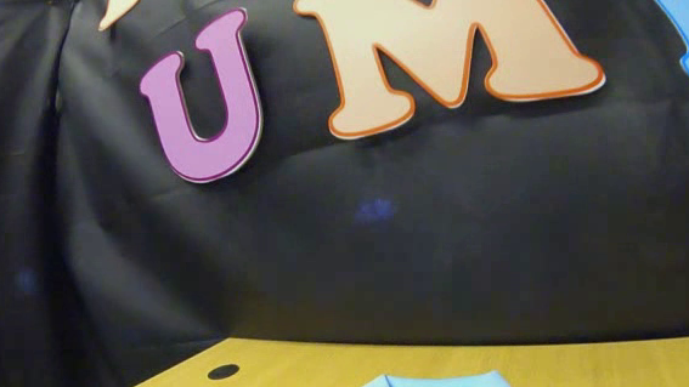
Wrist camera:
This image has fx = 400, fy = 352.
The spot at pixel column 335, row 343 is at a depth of 59.3 cm.
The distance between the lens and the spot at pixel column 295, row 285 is 60.6 cm.
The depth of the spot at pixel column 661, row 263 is 36.3 cm.
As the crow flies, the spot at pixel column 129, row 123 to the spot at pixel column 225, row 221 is 34.7 cm.
